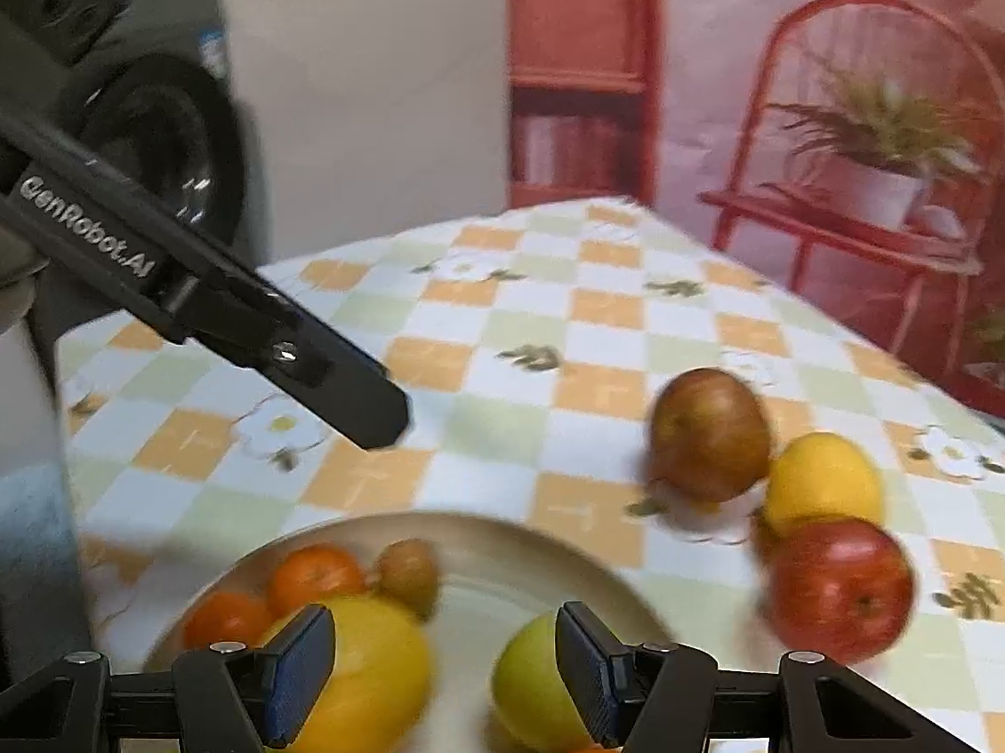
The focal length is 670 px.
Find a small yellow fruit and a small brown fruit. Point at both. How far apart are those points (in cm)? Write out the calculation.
Small yellow fruit: pixel (822, 483), depth ~ 25.7 cm
Small brown fruit: pixel (408, 572), depth ~ 25.0 cm
Gap across the image ~ 18.1 cm
Depth gap = 25.7 - 25.0 = 0.7 cm
Distance = sqrt(gap across the image**2 + depth gap**2) = sqrt(18.1**2 + 0.7**2) = 18.1 cm
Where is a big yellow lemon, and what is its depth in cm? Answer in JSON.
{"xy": [355, 680], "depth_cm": 18.6}
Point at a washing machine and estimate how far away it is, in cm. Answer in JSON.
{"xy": [164, 133], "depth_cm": 110.8}
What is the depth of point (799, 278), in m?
0.848
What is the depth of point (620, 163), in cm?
82.9
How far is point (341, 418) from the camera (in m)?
0.171
